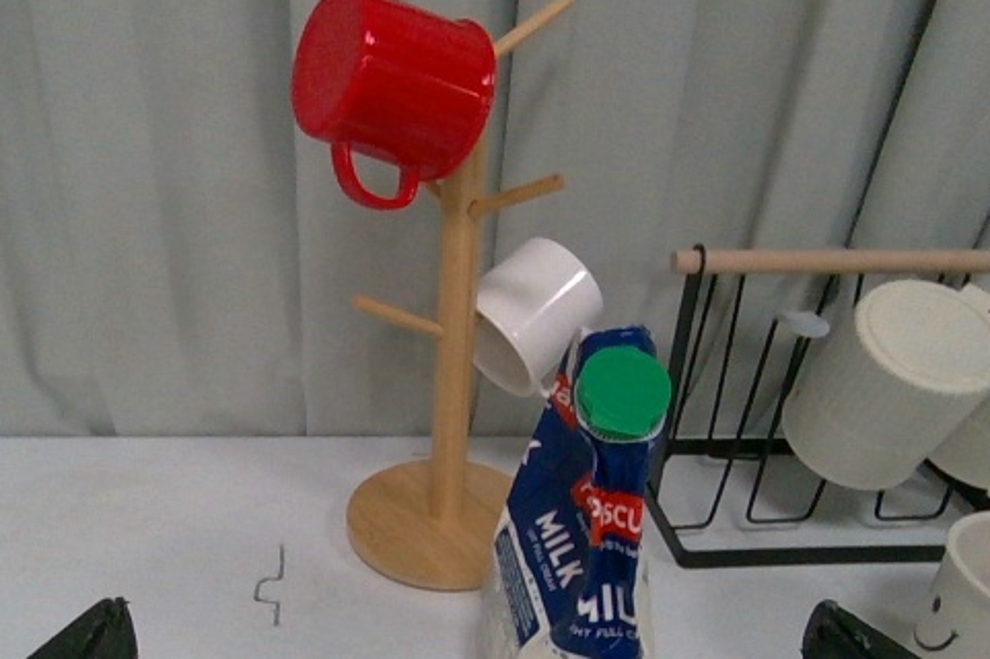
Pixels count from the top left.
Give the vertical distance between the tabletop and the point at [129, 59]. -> approximately 27.1 cm
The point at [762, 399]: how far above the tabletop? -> approximately 4.3 cm
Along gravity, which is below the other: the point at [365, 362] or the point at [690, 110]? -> the point at [365, 362]
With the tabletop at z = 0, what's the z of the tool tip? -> approximately 26.2 cm
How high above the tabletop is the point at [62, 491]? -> approximately 0.0 cm
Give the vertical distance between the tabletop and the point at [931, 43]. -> approximately 27.8 cm
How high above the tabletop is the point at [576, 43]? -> approximately 27.9 cm
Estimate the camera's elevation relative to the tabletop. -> approximately 33.4 cm
